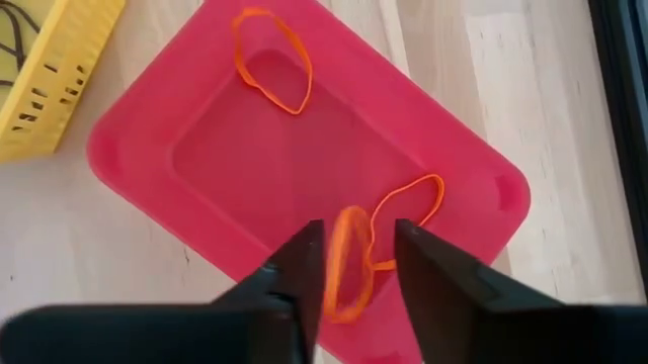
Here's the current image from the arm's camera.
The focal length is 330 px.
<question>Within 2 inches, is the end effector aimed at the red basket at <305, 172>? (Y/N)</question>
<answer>Y.</answer>
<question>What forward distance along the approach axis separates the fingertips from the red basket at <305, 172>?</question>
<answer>4.3 inches.</answer>
